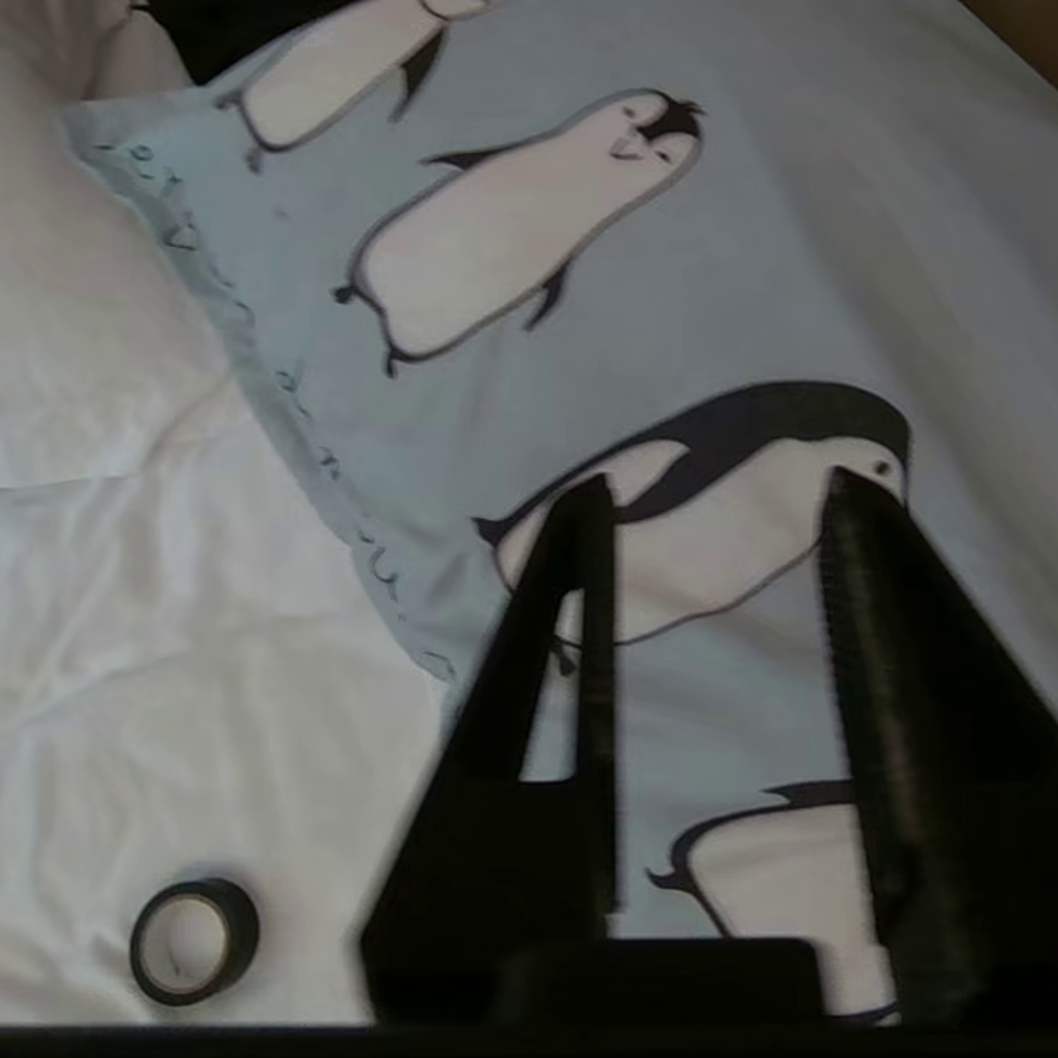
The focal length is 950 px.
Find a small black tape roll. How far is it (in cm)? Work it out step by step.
Location: (171, 982)
Opposite edges: (130, 962), (258, 919)
Size in the image = √((258 − 130)² + (962 − 919)²) = 135 px
Real size ≈ 6.1 cm
Depth = focal length × real size / size in the image = 950 × 6.1 / 135 = 42.9 cm
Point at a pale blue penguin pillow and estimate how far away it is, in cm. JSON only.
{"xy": [694, 247], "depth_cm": 28.1}
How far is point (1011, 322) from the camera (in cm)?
26.5
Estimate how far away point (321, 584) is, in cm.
52.4
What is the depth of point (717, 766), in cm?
24.9
